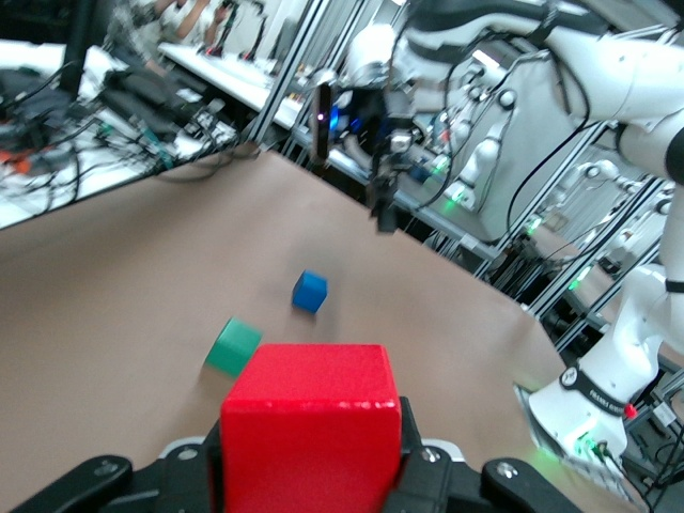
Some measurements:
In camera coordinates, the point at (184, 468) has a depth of 4.3 inches.
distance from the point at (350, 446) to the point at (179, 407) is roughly 16.7 inches
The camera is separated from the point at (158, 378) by 19.2 inches.
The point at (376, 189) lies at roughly 20.4 inches from the camera.
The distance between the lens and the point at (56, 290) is 20.1 inches.
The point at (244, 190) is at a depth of 41.7 inches.
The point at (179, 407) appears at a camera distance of 18.6 inches.
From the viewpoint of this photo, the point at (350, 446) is 4.4 inches away.
